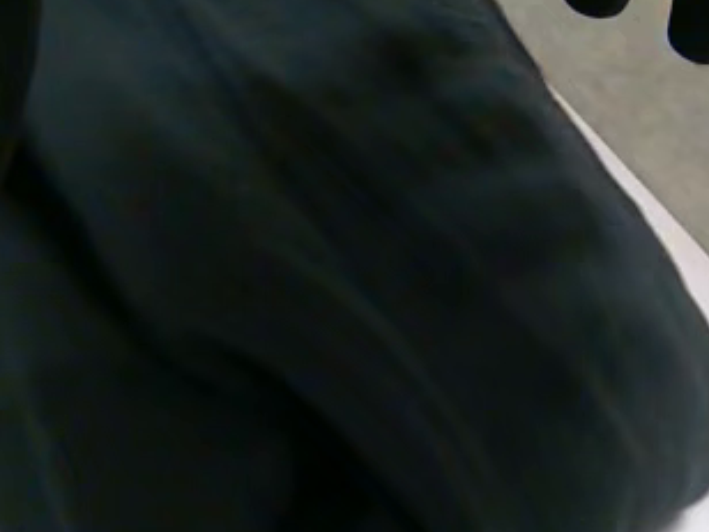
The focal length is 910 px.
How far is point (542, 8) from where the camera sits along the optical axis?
882 mm

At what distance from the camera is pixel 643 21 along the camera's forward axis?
800 mm

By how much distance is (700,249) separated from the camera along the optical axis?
0.71m

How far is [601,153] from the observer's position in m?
0.78

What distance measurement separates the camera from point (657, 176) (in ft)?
2.50

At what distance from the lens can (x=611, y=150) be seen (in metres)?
0.79

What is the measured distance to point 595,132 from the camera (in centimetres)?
81.1

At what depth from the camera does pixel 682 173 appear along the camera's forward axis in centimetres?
74.7

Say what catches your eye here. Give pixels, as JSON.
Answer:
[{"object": "folded garment", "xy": [367, 443]}]
